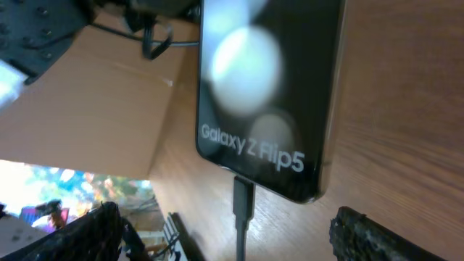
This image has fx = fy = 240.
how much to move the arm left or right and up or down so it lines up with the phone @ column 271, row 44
right 0.6 inches; up 2.5 inches
